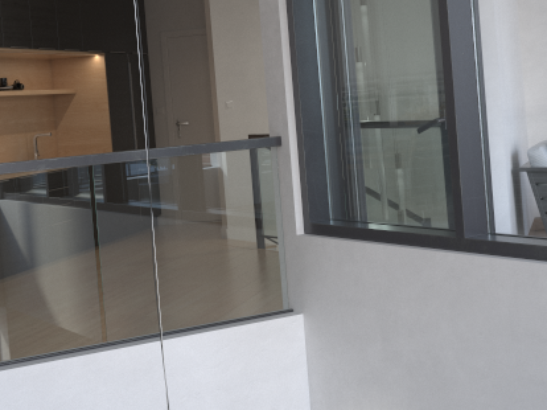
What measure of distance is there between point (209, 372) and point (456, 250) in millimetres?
1486

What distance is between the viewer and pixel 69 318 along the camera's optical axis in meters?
5.46

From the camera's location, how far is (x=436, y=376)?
503 centimetres

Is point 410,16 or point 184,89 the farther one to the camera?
point 184,89

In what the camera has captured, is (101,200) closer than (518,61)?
No

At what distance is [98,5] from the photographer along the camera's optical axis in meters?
11.7

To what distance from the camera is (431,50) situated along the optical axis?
507 cm

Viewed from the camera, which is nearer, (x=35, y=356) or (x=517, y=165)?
(x=517, y=165)

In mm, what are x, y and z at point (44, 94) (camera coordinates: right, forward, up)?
(-2214, 11330, 1070)

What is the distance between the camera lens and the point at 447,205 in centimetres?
510

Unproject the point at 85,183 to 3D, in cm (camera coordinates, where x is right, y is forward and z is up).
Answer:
(-87, 547, 10)

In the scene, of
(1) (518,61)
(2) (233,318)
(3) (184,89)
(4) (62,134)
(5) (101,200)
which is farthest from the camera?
(3) (184,89)

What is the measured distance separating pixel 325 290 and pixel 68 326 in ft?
4.07

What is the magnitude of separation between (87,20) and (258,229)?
610 centimetres

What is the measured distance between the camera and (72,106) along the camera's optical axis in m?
11.9

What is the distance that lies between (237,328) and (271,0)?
164 centimetres

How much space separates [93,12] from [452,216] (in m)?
7.26

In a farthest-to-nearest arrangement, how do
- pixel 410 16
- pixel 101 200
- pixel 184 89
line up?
pixel 184 89
pixel 101 200
pixel 410 16

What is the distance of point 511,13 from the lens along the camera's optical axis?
4.58m

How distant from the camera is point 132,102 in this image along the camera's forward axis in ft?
40.7

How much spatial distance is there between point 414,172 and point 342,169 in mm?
590

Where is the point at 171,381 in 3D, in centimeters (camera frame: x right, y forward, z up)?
(-48, 561, -83)

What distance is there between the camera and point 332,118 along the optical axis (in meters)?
5.82
